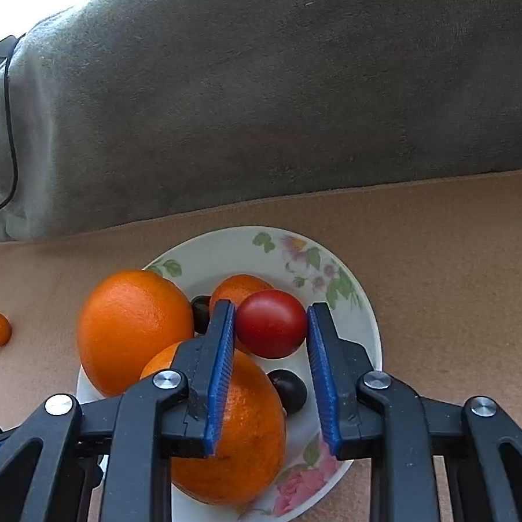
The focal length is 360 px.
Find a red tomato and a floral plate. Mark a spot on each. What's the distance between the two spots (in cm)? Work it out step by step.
Red tomato: pixel (269, 317), depth ≈ 11.1 cm
Floral plate: pixel (291, 262), depth ≈ 19.6 cm
Offset in the image plane ≈ 1.5 cm
Depth offset = 19.6 − 11.1 = 8.5 cm
Total distance = √(offset in the image plane² + depth offset²) = √(1.5² + 8.5²) = 8.6 cm
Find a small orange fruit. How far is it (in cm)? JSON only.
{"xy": [134, 315], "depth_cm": 15.8}
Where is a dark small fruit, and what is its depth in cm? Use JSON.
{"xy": [291, 390], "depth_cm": 15.4}
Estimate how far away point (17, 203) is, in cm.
31.7
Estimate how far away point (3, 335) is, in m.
0.276
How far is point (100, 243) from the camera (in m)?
0.309
